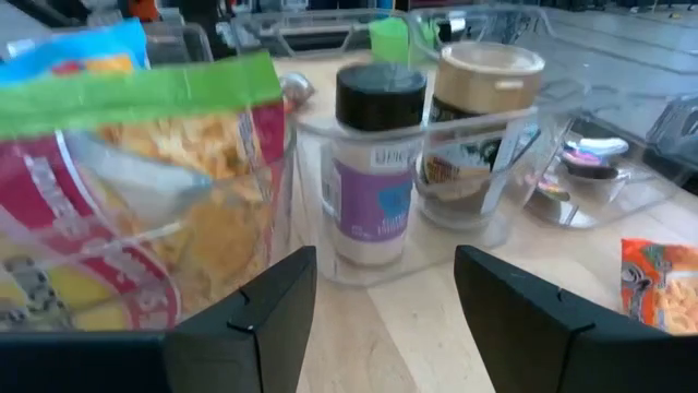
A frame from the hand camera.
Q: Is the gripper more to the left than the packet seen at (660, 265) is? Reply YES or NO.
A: YES
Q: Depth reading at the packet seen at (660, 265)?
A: approx. 182 mm
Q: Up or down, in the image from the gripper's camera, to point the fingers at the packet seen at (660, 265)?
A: down
